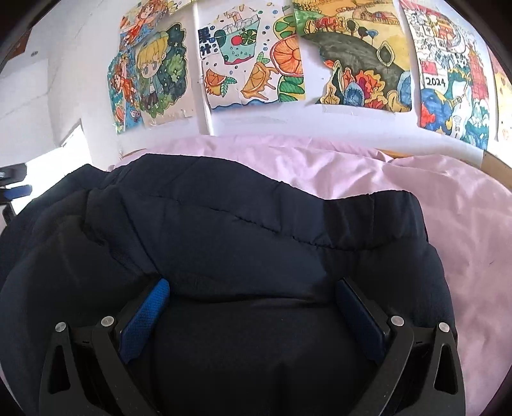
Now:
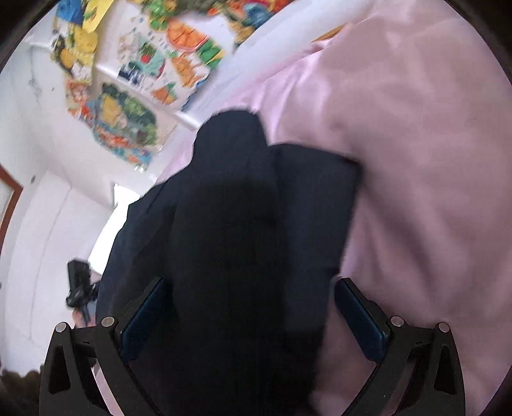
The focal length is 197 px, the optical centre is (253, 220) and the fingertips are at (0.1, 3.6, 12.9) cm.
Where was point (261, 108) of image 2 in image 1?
[326, 172]
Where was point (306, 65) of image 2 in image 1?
[378, 168]
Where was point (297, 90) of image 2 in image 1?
[372, 184]
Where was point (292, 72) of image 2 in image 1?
[363, 164]
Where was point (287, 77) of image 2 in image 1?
[357, 164]
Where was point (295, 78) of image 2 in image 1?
[368, 171]
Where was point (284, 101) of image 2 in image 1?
[353, 183]
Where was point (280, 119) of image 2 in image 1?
[344, 193]
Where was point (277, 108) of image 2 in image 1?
[346, 184]
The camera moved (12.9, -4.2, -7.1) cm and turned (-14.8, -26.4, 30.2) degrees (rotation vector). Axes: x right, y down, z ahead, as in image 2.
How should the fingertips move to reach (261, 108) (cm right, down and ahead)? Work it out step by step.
Same point in image 1: (326, 172)
Lens distortion: large, but it mostly cancels out here
Corrected for the turn = (326, 172) rotated by (14.8, 26.4, -30.2) degrees = (405, 7)
Disparity in x = 405 − 261 = 144 px
Pixels from centre = 405 − 253 = 152 px
Depth = (focal length × move right − pixels from centre × move ahead) / disparity = (197 × 12.9 − 152 × (-7.1)) / 144 = (2541.3 − (-1079.2)) / 144 = 3620.5 / 144 = 25.1 cm
Right of the camera ≈ 1.3 cm
Down from the camera ≈ -16.3 cm
Offset = (right, down, depth) − fingertips = (1.3, -16.3, 25.1) − (0.1, 3.6, 12.9) = (1.2, -19.9, 12.2) cm
Would closing now pinch that exact spot? no
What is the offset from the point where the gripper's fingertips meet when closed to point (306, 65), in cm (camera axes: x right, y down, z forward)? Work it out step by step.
Same point in image 1: (378, 168)
Lens distortion: too large to triangulate
Depth ≈ 19.6 cm
Right of the camera ≈ 7.2 cm
Down from the camera ≈ -20.9 cm
Offset = (right, down, depth) − fingertips = (7.2, -20.9, 19.6) − (0.1, 3.6, 12.9) = (7.1, -24.5, 6.7) cm
Would closing now pinch that exact spot? no
